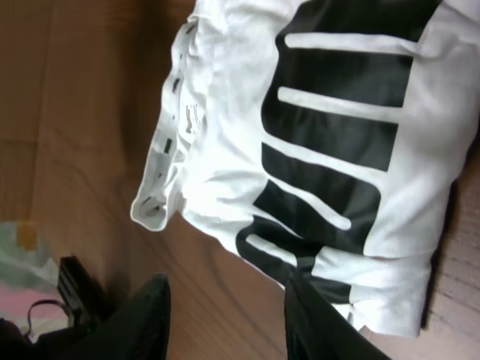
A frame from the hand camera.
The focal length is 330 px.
Q: Lining up with the cloth located at (325, 91) — what's the left/right and up/down move for the gripper (centimetres)?
A: Right: 4.6 centimeters, up: 4.5 centimeters
Q: What forward distance along the approach axis separates the fingertips from the cloth located at (325, 91) (centimetres)?
A: 8.6 centimeters
